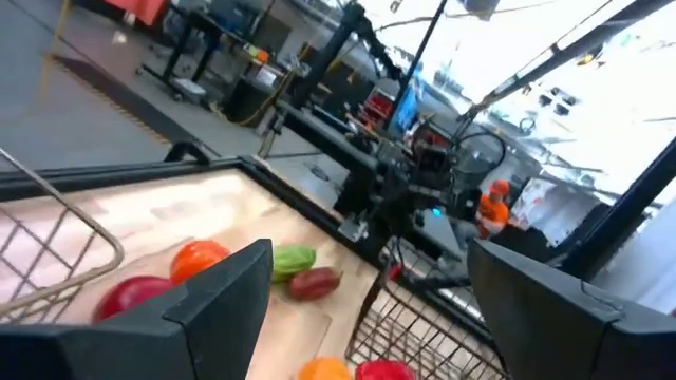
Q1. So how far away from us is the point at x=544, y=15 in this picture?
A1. 345.7 cm.

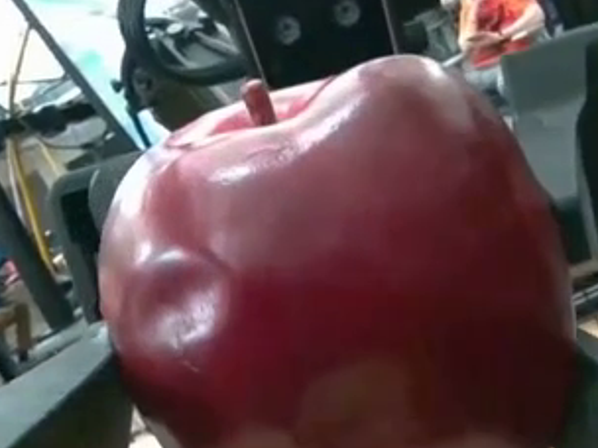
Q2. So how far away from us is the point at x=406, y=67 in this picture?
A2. 8.9 cm.

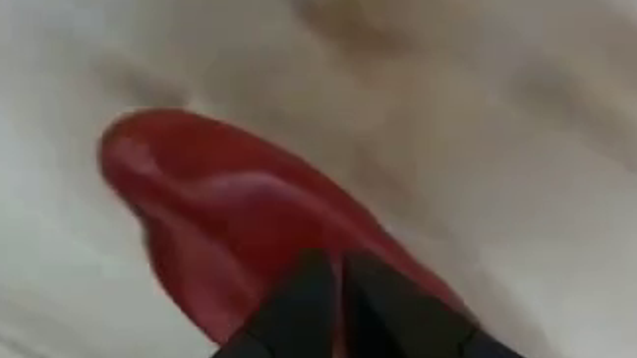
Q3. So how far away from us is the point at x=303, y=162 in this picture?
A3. 13.5 cm.

